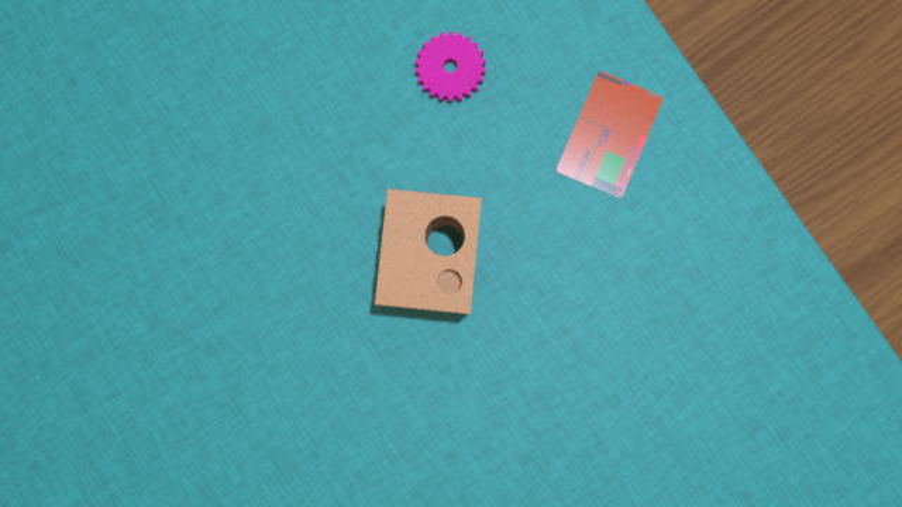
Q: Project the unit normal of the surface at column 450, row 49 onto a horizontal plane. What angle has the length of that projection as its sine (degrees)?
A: about 0 deg
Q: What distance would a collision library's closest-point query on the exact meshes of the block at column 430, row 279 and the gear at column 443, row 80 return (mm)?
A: about 79 millimetres
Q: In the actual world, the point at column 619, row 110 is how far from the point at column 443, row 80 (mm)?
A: about 136 millimetres
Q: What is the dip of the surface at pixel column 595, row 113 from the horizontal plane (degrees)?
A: about 0 deg
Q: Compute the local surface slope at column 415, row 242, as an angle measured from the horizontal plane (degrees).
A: about 0 deg
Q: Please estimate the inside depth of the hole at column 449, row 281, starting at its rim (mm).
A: about 9 millimetres
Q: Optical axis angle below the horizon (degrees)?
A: about 85 deg
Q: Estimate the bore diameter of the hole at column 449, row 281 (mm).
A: about 17 millimetres
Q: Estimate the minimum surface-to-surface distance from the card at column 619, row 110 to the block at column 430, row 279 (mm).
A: about 66 millimetres
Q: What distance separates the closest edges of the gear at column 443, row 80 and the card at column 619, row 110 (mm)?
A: about 78 millimetres
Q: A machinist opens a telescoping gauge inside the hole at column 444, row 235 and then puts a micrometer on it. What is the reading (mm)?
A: about 28 millimetres
